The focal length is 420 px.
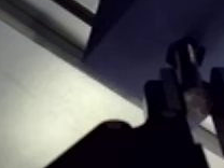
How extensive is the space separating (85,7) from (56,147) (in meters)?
0.12

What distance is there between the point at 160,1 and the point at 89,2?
91 millimetres

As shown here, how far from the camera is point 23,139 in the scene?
0.33 m

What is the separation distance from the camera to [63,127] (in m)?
0.32

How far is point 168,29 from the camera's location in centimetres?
18.9

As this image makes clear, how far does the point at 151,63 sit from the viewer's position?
20.1cm

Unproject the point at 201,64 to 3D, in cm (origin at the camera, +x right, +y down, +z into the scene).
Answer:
(4.3, -0.9, 19.6)

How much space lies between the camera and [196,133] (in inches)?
12.51

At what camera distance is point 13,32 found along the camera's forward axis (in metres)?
0.27

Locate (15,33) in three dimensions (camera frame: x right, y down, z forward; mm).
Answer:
(-65, -33, 271)

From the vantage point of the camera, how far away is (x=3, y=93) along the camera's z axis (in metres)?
0.30

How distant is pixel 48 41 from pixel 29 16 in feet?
0.07

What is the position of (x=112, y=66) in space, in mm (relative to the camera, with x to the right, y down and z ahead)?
(0, -9, 206)

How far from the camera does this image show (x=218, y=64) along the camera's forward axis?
197mm

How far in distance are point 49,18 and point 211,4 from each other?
0.426ft

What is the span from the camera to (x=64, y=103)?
1.003 ft
